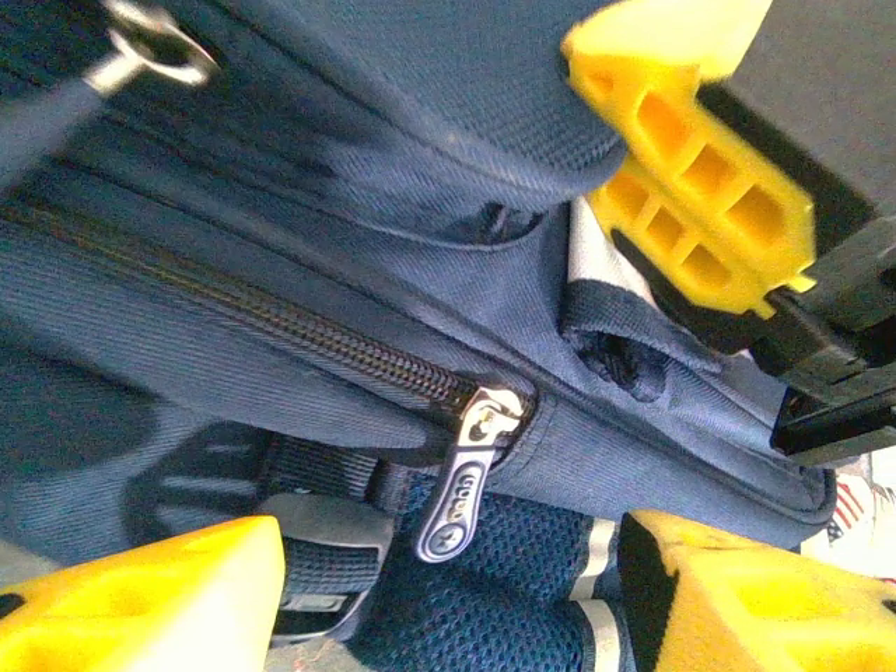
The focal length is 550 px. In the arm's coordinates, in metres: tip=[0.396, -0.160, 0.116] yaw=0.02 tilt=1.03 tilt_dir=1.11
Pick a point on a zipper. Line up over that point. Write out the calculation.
Zipper: at (486, 416)
Where the gripper would land: (361, 549)
Error right in the image ≈ 0.011 m
Error up in the image ≈ 0.024 m
Image right, in the arm's axes = (cos(yaw), sin(yaw)) = (cos(0.02), sin(0.02)) = (1.000, 0.020)
Image up, in the arm's axes = (-sin(yaw), cos(yaw)) = (-0.020, 1.000)
Move = error right × image right + error up × image up = 0.011 × (1.000, 0.020) + 0.024 × (-0.020, 1.000) = (0.011, 0.024) m
New position = tip + move = (0.396, -0.160) + (0.011, 0.024) = (0.407, -0.136) m
Length of the move = √(0.011² + 0.024²) = 0.026 m
Lined up to begin with (within 0.02 m)? 0.026 ≥ 0.02, so no
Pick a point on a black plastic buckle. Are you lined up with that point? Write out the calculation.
Black plastic buckle: at (318, 518)
Where the gripper would land: (361, 549)
Error right in the image ≈ -0.009 m
Error up in the image ≈ 0.006 m
Image right, in the arm's axes = (cos(yaw), sin(yaw)) = (cos(0.02), sin(0.02)) = (1.000, 0.020)
Image up, in the arm's axes = (-sin(yaw), cos(yaw)) = (-0.020, 1.000)
Move = error right × image right + error up × image up = -0.009 × (1.000, 0.020) + 0.006 × (-0.020, 1.000) = (-0.009, 0.006) m
New position = tip + move = (0.396, -0.160) + (-0.009, 0.006) = (0.387, -0.154) m
Length of the move = √((-0.009)² + 0.006²) = 0.011 m
Lined up (within 0.02 m)? 0.011 < 0.02, so yes
